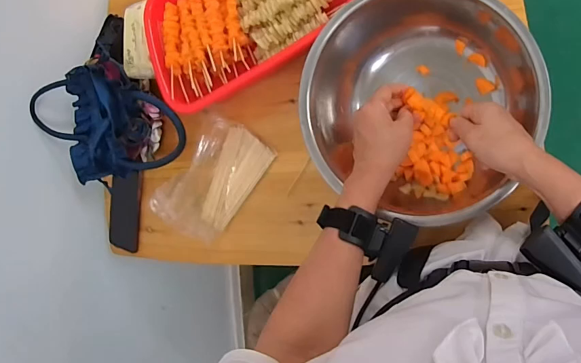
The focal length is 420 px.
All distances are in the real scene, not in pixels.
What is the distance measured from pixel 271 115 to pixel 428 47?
0.797ft

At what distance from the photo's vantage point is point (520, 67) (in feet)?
1.321

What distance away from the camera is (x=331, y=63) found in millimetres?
489

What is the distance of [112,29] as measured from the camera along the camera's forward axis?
0.683 meters

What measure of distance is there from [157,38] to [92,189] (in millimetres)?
328

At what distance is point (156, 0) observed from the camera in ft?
1.943

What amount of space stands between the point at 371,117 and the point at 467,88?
175 millimetres

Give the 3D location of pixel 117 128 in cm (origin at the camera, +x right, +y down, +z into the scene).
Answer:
(-27.2, -7.4, 60.9)

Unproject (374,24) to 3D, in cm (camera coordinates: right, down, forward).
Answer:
(9.6, -18.6, 46.4)

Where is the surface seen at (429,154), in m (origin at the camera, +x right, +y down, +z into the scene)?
(0.176, -0.033, 0.513)

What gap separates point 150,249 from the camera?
0.720 metres

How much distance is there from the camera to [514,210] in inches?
19.07

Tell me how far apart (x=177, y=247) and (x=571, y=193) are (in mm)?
593

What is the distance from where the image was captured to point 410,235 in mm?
422

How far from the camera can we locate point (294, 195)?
0.598m

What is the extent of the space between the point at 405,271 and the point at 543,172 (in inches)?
6.67

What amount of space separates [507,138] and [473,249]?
11.3 cm

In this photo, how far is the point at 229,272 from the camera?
1.260m
